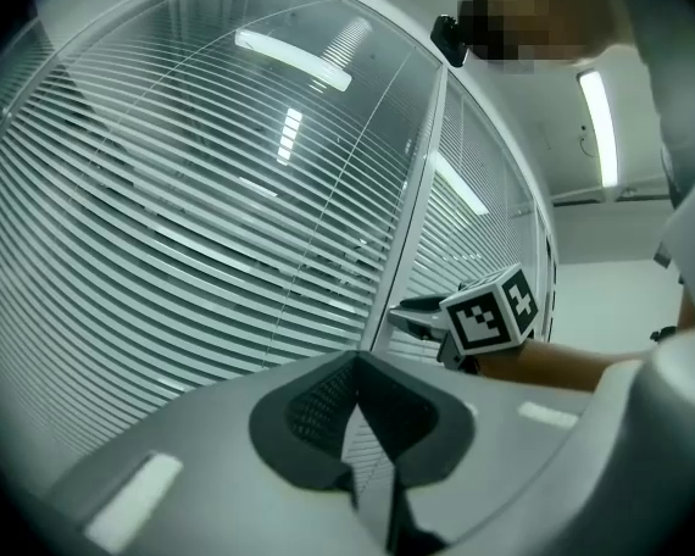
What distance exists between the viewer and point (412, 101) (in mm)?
387

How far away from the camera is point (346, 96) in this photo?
0.301 meters

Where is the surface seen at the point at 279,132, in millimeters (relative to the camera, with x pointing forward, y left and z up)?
(248, 117, 242)

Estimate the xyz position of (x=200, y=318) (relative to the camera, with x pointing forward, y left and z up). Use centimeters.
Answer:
(21.7, 20.2, -5.9)

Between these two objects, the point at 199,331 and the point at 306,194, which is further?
the point at 306,194

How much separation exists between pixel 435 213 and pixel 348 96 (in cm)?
34.7

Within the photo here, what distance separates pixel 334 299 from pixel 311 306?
0.137 feet

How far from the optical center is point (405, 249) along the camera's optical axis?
337mm

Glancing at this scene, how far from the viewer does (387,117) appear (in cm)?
34.8

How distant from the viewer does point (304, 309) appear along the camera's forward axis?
284mm

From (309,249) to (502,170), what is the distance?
40.79 inches

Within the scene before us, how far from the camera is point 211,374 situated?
0.223m

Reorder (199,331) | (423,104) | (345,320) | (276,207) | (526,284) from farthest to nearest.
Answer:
(423,104)
(345,320)
(276,207)
(199,331)
(526,284)

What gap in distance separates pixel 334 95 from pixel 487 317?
47.9 cm

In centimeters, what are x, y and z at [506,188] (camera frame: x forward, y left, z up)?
(64.9, -76.8, 42.7)

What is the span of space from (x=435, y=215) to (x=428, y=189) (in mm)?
71

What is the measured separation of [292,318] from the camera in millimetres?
276

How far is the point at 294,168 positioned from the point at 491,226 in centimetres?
67.7

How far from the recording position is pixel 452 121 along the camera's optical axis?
1.562 ft

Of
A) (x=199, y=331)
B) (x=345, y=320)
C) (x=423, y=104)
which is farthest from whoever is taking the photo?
(x=423, y=104)

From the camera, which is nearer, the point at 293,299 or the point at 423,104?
the point at 293,299

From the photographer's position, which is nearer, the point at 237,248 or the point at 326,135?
the point at 237,248

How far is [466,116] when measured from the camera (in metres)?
0.533
